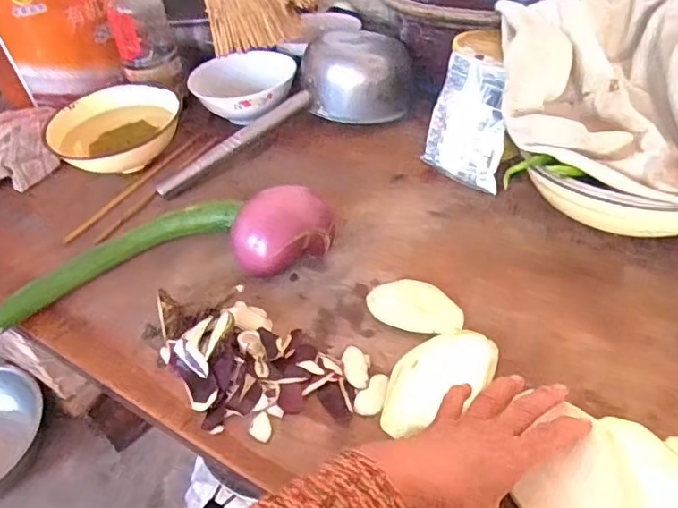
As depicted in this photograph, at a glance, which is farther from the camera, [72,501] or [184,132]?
[72,501]

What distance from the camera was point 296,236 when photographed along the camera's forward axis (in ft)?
1.898

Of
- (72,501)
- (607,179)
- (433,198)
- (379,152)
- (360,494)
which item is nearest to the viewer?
(360,494)

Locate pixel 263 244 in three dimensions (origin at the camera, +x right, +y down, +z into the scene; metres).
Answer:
(-0.077, -0.010, 0.579)

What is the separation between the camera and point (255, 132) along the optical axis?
29.52 inches

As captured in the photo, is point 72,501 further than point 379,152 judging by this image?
Yes

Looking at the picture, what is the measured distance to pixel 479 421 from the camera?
15.86 inches

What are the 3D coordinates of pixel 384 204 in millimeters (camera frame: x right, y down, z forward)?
(52, -58, 660)

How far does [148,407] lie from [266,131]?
39.7cm

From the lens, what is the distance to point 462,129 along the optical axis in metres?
0.644

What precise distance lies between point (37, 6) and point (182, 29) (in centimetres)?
20.4

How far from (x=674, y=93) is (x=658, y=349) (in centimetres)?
28.0

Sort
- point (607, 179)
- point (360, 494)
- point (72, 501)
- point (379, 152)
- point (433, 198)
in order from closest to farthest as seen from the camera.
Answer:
point (360, 494)
point (607, 179)
point (433, 198)
point (379, 152)
point (72, 501)

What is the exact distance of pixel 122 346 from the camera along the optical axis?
1.866 feet

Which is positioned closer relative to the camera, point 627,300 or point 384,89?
point 627,300

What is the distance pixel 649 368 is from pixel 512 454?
0.602 feet

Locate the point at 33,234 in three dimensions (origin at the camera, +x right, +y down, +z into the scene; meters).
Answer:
(-0.377, -0.024, 0.702)

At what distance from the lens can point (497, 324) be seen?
525 millimetres

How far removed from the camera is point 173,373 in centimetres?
52.7

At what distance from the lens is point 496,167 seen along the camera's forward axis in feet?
2.101

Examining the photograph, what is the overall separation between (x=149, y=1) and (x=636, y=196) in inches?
26.78

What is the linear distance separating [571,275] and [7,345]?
3.630 feet

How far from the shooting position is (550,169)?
1.801 feet
